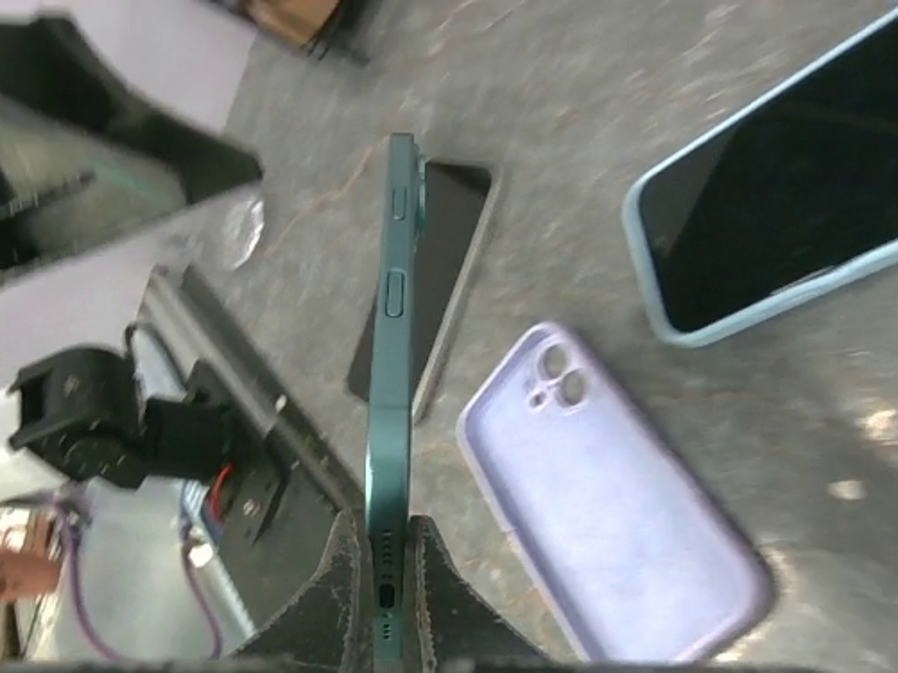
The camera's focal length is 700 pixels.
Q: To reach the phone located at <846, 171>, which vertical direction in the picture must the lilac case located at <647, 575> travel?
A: up
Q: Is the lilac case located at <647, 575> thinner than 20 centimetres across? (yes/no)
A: yes
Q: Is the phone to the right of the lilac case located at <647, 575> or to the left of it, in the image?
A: right
